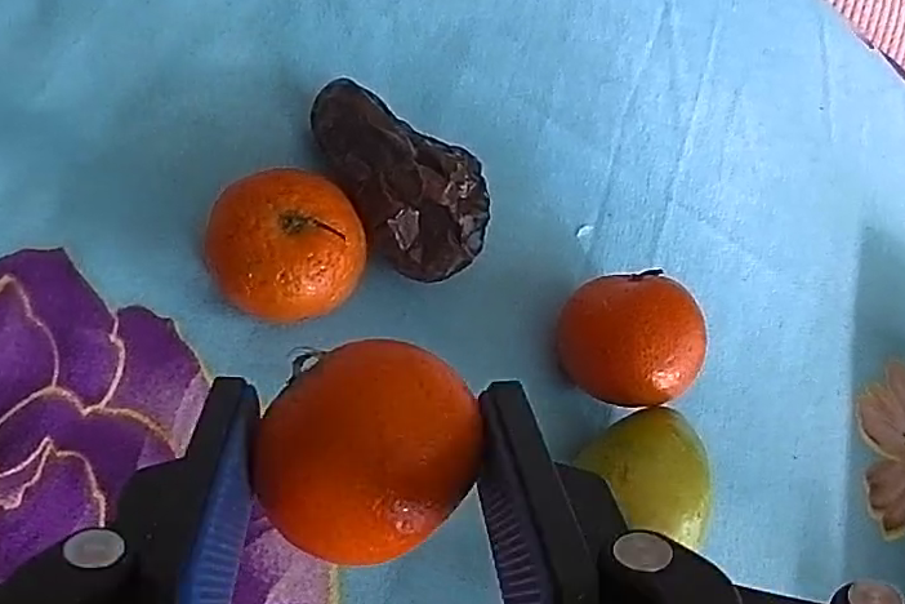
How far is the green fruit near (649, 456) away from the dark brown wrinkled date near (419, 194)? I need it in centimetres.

8.1 centimetres

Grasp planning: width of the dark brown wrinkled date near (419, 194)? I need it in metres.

0.027 metres

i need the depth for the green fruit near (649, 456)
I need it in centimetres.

16.6 centimetres

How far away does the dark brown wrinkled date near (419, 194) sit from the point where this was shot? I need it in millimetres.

182 millimetres

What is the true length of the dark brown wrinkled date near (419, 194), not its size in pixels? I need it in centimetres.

4.9 centimetres

